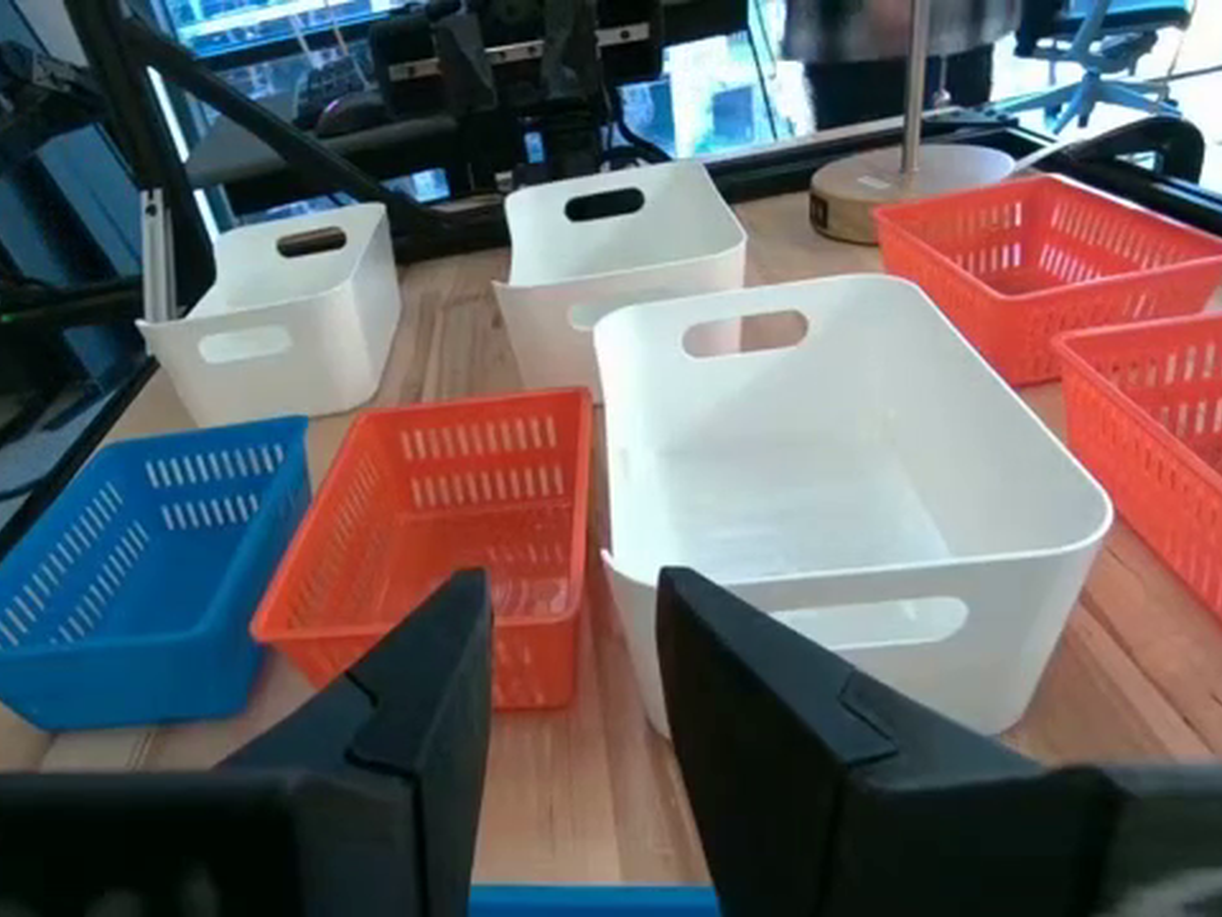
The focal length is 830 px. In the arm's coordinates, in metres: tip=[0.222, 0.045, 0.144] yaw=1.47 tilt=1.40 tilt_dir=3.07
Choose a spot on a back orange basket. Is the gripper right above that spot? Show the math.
Back orange basket: pixel (1185, 385)
Where the gripper would land: below the image
Offset right in the image ≈ 0.256 m
Offset up in the image ≈ 0.227 m
Image right, in the arm's axes = (cos(yaw), sin(yaw)) = (cos(1.47), sin(1.47)) = (0.101, 0.995)
Image up, in the arm's axes = (-sin(yaw), cos(yaw)) = (-0.995, 0.101)
Move = offset right × image right + offset up × image up = 0.256 × (0.101, 0.995) + 0.227 × (-0.995, 0.101) = (-0.200, 0.278) m
Target = tip + move = (0.222, 0.045) + (-0.200, 0.278) = (0.022, 0.323) m
Distance to move = √((-0.200)² + 0.278²) = 0.342 m
Lined up (within 0.02 m)? 0.342 ≥ 0.02, so no
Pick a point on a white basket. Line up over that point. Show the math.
White basket: pixel (838, 469)
Where the gripper would land: below the image
Offset right in the image ≈ 0.119 m
Offset up in the image ≈ 0.244 m
Image right, in the arm's axes = (cos(yaw), sin(yaw)) = (cos(1.47), sin(1.47)) = (0.101, 0.995)
Image up, in the arm's axes = (-sin(yaw), cos(yaw)) = (-0.995, 0.101)
Move = offset right × image right + offset up × image up = 0.119 × (0.101, 0.995) + 0.244 × (-0.995, 0.101) = (-0.231, 0.143) m
Target = tip + move = (0.222, 0.045) + (-0.231, 0.143) = (-0.009, 0.188) m
Distance to move = √((-0.231)² + 0.143²) = 0.272 m
Lined up before the move (within 0.02 m)? 0.272 ≥ 0.02, so no
